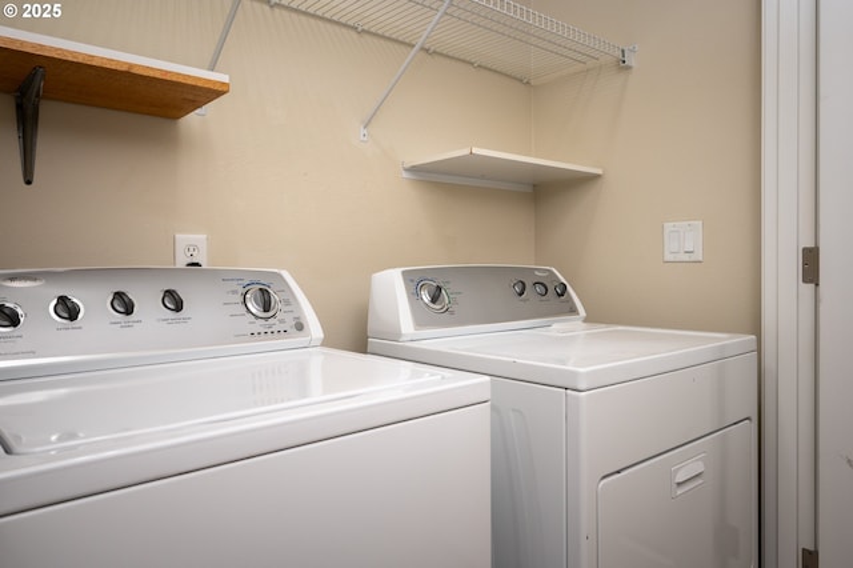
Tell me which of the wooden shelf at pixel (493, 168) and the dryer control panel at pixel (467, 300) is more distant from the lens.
the wooden shelf
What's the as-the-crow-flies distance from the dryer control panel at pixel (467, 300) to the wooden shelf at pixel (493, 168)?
2.1 ft
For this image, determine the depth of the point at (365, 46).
8.5 ft
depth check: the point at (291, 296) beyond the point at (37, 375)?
yep
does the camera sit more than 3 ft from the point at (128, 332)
yep
